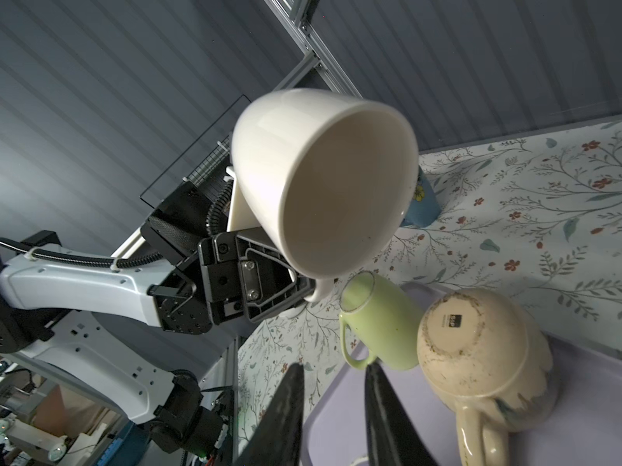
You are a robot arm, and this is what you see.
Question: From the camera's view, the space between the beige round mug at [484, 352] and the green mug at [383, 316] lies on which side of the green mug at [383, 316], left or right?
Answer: right

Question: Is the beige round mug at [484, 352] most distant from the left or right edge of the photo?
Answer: left

